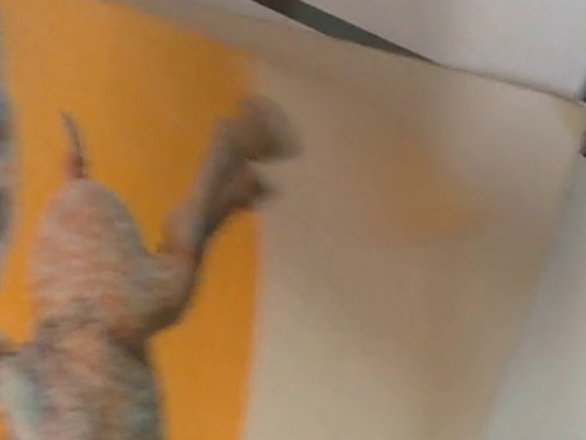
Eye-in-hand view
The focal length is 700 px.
How far is the surface at column 259, row 322 from me, looking through this camera? I need it in cm. Roughly is fine.

Approx. 14 cm

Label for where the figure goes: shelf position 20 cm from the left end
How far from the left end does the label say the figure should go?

20 cm

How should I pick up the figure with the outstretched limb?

Gently, by its body

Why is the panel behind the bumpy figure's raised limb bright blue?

The panel behind it is actually orange, not blue.

Is the surface at column 395, row 421 nearer to the camera than the point near column 87, row 220, or the other way round?

The surface at column 395, row 421

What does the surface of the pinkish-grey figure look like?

Mottled and bumpy

